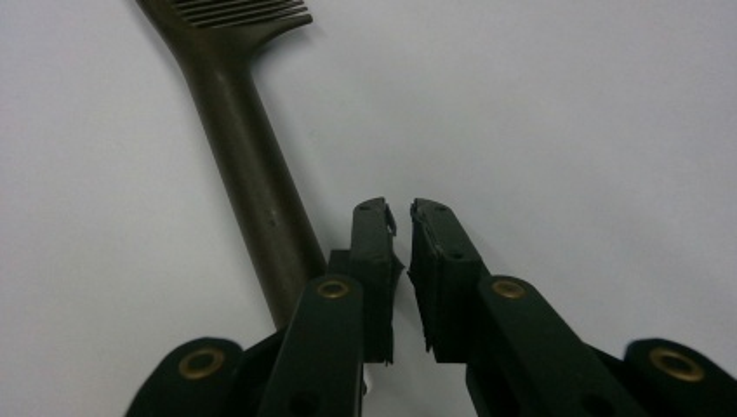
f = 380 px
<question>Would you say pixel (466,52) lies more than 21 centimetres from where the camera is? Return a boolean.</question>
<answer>False</answer>
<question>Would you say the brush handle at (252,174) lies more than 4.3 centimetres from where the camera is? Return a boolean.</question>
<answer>True</answer>
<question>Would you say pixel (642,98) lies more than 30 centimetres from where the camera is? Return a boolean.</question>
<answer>False</answer>
